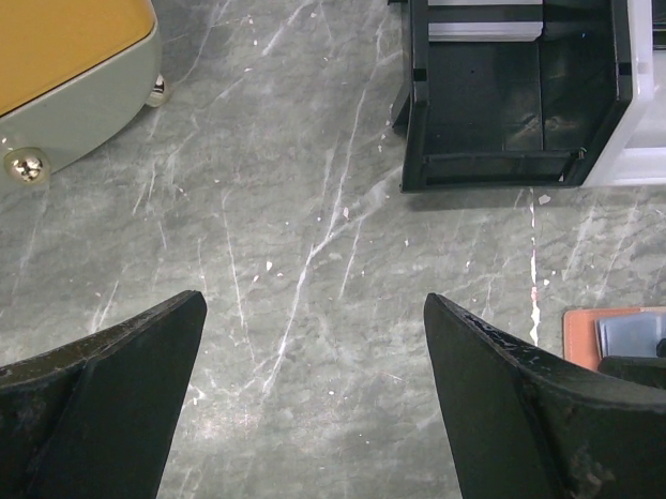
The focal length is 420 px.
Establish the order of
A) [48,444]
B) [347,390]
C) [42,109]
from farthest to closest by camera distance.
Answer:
1. [347,390]
2. [42,109]
3. [48,444]

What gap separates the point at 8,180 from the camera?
262 millimetres

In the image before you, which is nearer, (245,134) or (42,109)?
(42,109)

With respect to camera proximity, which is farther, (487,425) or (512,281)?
(512,281)

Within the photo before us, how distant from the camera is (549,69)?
0.30 metres

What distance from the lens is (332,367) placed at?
303 mm

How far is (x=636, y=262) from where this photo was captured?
305 mm

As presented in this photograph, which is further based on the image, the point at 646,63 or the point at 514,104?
the point at 514,104

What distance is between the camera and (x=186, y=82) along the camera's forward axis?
0.997 feet

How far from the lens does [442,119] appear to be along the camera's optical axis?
0.993 feet

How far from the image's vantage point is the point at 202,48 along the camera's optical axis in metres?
0.30

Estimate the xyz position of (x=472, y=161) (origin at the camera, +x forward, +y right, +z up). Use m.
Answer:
(0.264, 0.088, 0.056)

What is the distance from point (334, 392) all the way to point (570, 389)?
0.824 ft

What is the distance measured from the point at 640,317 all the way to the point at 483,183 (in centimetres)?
16.0

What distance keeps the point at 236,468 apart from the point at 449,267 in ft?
0.70

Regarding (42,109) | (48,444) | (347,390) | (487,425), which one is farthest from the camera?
(347,390)

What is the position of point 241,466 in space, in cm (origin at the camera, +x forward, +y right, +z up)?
(30.2, -6.7, -15.8)

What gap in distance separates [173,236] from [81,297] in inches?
3.20

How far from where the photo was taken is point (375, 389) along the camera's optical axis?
303 millimetres

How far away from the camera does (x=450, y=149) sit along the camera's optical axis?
0.30m

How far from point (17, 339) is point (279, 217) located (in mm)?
212

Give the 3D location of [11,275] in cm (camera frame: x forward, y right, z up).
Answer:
(30.2, -23.6, -1.9)

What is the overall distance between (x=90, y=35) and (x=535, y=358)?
219mm
